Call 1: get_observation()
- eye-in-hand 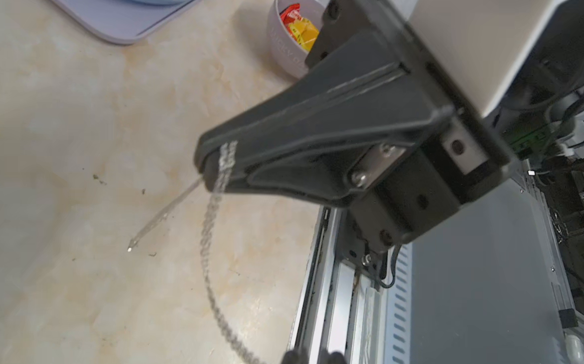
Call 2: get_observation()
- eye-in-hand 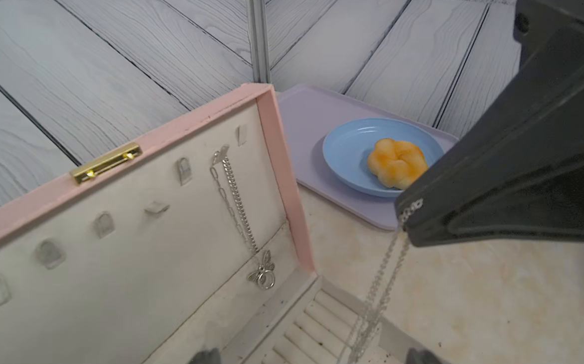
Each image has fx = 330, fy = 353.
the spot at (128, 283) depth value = 19.7 centimetres
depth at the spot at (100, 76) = 50.4 centimetres
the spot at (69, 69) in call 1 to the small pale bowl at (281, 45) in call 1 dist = 21.5 centimetres
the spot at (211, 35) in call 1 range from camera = 40.2 centimetres
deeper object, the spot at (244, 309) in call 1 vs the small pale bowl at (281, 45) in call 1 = the small pale bowl at (281, 45) in call 1
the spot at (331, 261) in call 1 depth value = 36.6 centimetres
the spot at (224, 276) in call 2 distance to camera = 25.6 centimetres
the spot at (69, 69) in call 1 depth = 28.9 centimetres
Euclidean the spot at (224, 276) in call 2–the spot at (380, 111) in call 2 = 48.9 centimetres
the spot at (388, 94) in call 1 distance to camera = 11.6 centimetres
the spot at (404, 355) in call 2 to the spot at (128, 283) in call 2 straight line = 25.3 centimetres
